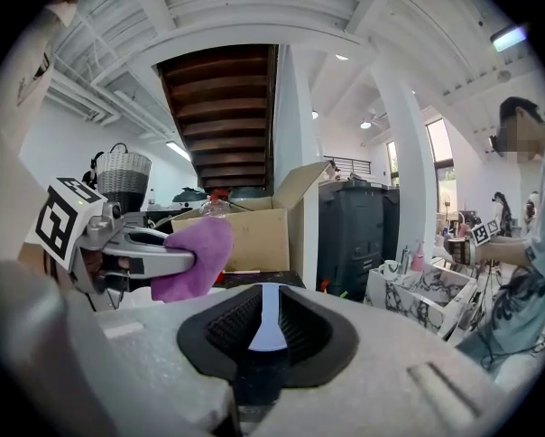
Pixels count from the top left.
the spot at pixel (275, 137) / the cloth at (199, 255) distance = 221.8 cm
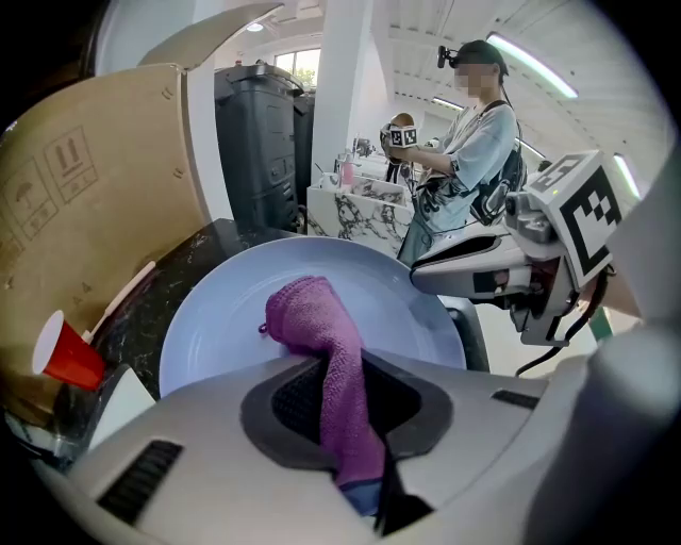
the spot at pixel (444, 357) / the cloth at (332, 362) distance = 12.1 cm
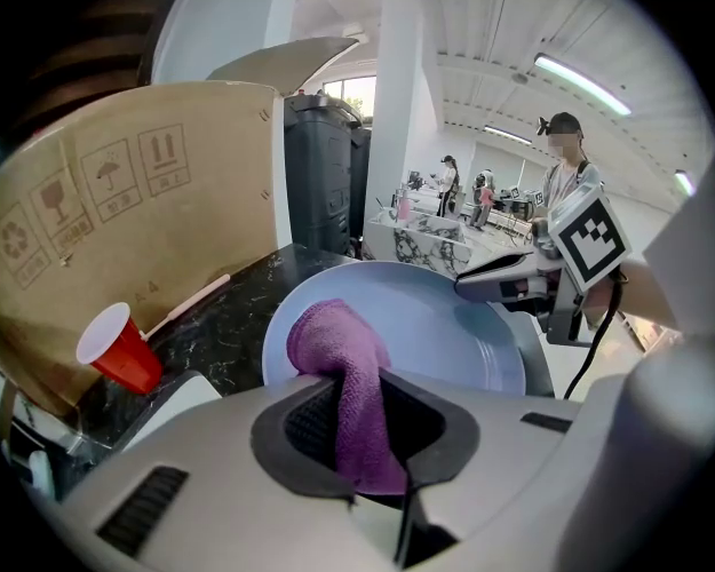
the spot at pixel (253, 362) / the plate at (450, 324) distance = 23.1 cm
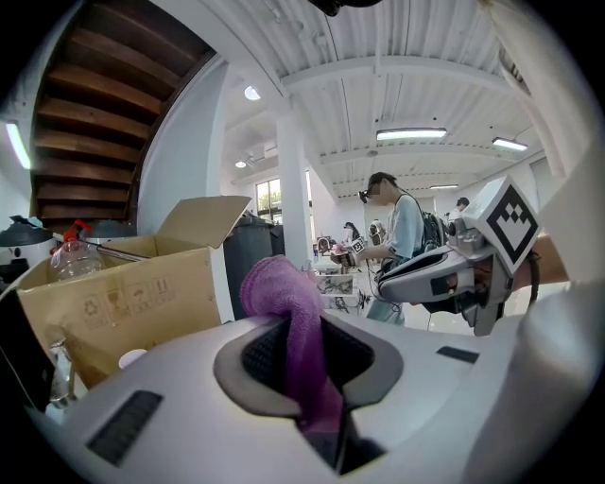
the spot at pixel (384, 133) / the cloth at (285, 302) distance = 253.9 cm
